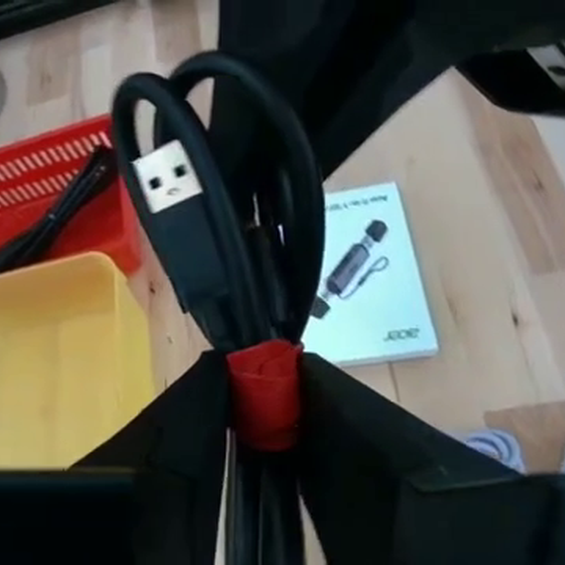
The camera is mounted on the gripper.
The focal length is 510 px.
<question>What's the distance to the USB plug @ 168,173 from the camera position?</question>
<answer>10.1 cm.</answer>
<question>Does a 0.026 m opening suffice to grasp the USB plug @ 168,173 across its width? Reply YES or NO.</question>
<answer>YES.</answer>
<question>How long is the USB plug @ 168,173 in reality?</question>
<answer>3.2 cm.</answer>
